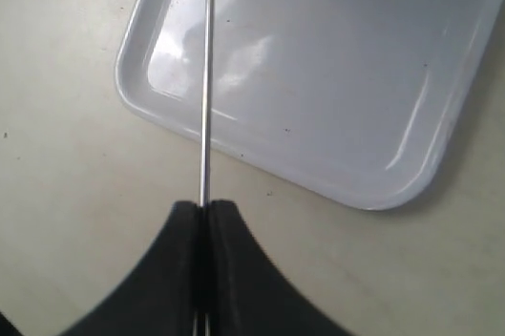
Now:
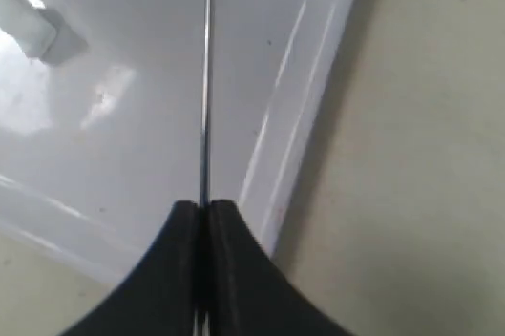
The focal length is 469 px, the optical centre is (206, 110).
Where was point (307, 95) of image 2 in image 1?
[476, 32]
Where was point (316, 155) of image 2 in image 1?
[483, 83]
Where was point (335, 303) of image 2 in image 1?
[499, 203]
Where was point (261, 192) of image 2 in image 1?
[431, 113]
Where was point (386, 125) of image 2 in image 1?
out of view
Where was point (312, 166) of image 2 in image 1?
[479, 92]
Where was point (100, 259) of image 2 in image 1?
[288, 168]
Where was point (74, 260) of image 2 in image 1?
[267, 168]
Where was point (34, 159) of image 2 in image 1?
[232, 94]
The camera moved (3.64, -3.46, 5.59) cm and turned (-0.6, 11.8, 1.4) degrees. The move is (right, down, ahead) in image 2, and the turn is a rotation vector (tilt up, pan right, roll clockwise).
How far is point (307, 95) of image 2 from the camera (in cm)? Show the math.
Match in image 1: (476, 32)
Lens distortion: small
Corrected for the turn = (476, 32) rotated by (0.6, -11.8, -1.4) degrees = (358, 29)
Parallax in y = 29 - 95 = -66 px
Pixels from centre = 29 - 110 = -81 px
Depth = (focal length × move down - pixels from centre × move ahead) / parallax = (469 × (-3.46) - (-81) × 5.59) / (-66) = (-1622.74 - (-452.79)) / (-66) = -1169.95 / (-66) = 17.7 cm
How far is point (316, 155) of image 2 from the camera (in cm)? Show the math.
Match in image 1: (483, 83)
Lens distortion: small
Corrected for the turn = (483, 83) rotated by (0.6, -11.8, -1.4) degrees = (365, 76)
Parallax in y = 76 - 155 = -79 px
Pixels from centre = 76 - 110 = -34 px
Depth = (focal length × move down - pixels from centre × move ahead) / parallax = (469 × (-3.46) - (-34) × 5.59) / (-79) = (-1622.74 - (-190.06)) / (-79) = -1432.68 / (-79) = 18.1 cm
